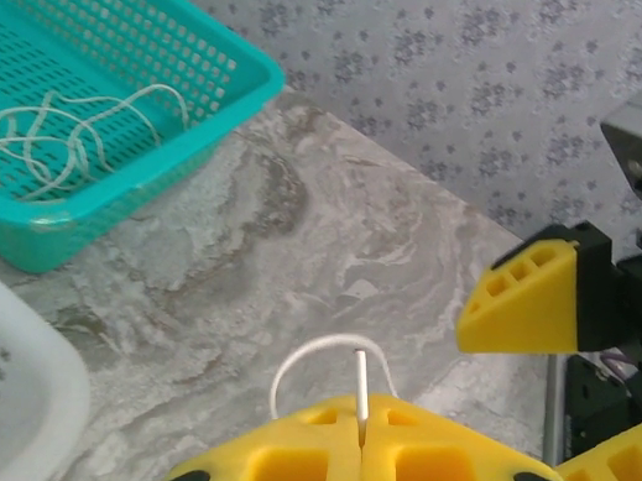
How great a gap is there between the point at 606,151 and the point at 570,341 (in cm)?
44.7

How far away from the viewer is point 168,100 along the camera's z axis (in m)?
0.458

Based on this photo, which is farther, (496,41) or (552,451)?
(496,41)

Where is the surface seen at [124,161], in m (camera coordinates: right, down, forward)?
(-0.165, -0.067, 0.419)

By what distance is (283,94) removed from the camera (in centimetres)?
58.8

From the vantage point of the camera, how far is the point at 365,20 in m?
0.594

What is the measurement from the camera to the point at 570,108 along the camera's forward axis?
0.555 metres

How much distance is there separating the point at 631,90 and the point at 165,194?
0.507 meters

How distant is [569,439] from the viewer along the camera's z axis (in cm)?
41.2

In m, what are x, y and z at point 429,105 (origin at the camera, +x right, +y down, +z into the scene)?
(0.142, -0.175, 0.622)

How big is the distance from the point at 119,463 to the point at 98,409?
34mm

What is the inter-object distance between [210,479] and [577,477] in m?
0.124

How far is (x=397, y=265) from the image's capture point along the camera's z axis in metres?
0.476

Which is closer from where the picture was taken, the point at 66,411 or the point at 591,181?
the point at 66,411

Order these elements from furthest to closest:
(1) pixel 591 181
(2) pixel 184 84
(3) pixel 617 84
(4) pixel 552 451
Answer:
(1) pixel 591 181, (3) pixel 617 84, (2) pixel 184 84, (4) pixel 552 451

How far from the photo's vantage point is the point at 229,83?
0.429 m

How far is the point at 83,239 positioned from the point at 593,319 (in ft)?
1.007

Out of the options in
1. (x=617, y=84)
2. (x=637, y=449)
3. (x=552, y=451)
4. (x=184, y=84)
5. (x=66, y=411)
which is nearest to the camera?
(x=637, y=449)

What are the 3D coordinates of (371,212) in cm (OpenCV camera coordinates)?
(5.4, -3.0, 51.2)

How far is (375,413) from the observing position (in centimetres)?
8.0

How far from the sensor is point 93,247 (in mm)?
359

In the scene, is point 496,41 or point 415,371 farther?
point 496,41

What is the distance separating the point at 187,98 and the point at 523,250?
0.345 metres
